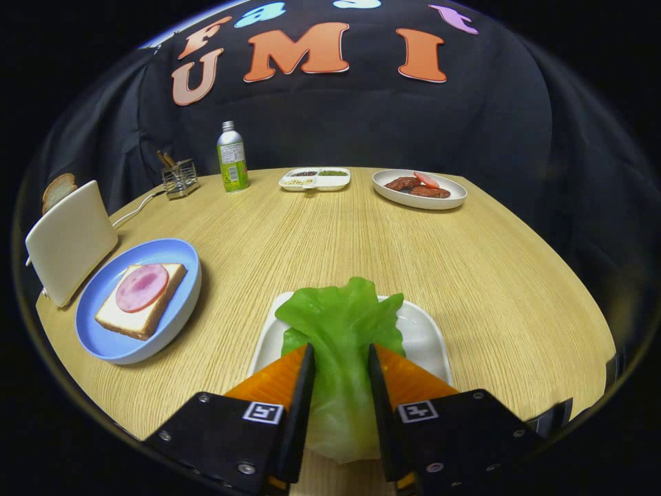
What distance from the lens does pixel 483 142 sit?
55.1cm

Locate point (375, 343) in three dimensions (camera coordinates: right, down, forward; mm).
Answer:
(32, 79, 147)

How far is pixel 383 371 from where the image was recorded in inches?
3.99

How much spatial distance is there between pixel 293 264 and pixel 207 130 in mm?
869

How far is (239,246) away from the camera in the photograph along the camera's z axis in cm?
30.1

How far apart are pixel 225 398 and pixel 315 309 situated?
0.367 feet

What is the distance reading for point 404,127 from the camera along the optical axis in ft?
1.97

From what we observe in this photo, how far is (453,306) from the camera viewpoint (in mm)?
186

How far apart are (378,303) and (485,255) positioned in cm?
19.2

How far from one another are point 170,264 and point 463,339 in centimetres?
32.1

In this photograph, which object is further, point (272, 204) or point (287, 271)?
point (272, 204)

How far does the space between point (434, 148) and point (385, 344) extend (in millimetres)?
730

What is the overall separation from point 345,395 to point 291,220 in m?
0.31

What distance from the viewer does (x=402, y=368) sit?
0.10 metres

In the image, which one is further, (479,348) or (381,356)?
(479,348)

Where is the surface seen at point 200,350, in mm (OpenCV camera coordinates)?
(-118, 101, 156)

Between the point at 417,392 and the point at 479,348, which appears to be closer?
the point at 417,392

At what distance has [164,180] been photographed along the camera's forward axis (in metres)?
0.48

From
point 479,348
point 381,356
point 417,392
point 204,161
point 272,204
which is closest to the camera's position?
point 417,392

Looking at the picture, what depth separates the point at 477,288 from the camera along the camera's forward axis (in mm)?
203

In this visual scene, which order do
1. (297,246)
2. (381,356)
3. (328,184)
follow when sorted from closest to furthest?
(381,356)
(297,246)
(328,184)

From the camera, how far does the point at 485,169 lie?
0.60 m

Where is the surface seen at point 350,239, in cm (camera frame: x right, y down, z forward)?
(2.6, -1.3, 30.4)
